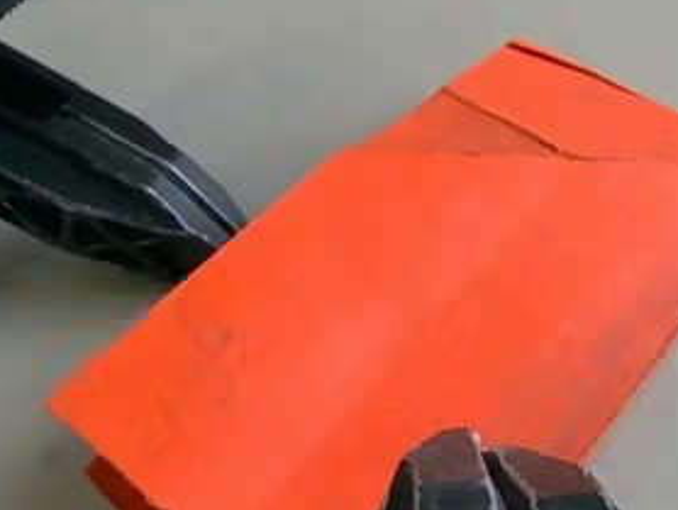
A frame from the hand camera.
Question: How far does pixel x=101, y=274 lie from the point of view of this shot, in cm?
Answer: 21.0

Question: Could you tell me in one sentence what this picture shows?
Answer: A bright orange, folded, paper-like item lies over a plain grey surface, with dark gripper fingers at the left and bottom of the view.

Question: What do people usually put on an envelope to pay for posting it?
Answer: A postage stamp

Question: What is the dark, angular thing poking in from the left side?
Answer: A gripper finger

Question: please estimate depth for the point located at x=423, y=313
Report lengths in cm.
Answer: 17.4

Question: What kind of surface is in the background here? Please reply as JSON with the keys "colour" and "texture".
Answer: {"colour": "grey", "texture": "smooth and plain"}

Question: Order pixel x=488, y=135 and pixel x=674, y=10 by distance to the camera: which is closest?
Answer: pixel x=488, y=135

